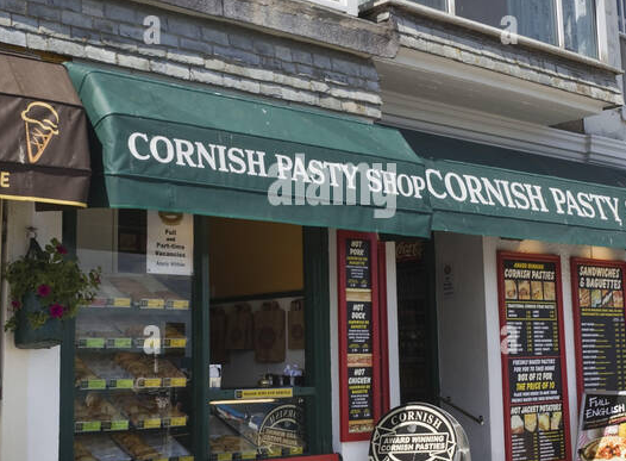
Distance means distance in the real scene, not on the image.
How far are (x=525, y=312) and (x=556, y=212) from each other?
1.40 meters

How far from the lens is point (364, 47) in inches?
296

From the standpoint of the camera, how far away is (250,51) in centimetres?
691

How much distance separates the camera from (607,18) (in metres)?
9.98

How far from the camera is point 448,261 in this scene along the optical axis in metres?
9.54

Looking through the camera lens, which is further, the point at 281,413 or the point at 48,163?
the point at 281,413

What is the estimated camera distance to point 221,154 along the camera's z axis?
593 centimetres

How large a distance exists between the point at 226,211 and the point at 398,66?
2.72 metres

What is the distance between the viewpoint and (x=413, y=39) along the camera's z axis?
780 cm

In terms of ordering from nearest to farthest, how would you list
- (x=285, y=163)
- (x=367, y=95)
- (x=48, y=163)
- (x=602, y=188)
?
(x=48, y=163) → (x=285, y=163) → (x=367, y=95) → (x=602, y=188)

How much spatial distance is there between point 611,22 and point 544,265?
10.3 feet

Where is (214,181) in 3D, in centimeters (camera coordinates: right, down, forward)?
(-59, -29, 581)

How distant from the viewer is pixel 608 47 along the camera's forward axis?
9.92 m

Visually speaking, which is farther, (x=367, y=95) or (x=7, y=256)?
(x=367, y=95)

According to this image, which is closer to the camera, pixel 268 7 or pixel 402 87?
pixel 268 7

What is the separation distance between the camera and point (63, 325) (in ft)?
18.9

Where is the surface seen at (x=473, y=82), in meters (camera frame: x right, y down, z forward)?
(1.42, -1.31, 8.47)

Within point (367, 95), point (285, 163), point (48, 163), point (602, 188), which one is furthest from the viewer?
point (602, 188)

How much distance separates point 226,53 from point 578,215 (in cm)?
375

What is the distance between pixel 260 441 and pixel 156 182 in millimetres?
2259

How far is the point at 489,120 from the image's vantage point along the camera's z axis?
31.1 ft

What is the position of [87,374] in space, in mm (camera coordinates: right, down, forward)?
(-1418, 909, 6043)

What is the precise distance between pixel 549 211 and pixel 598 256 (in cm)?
233
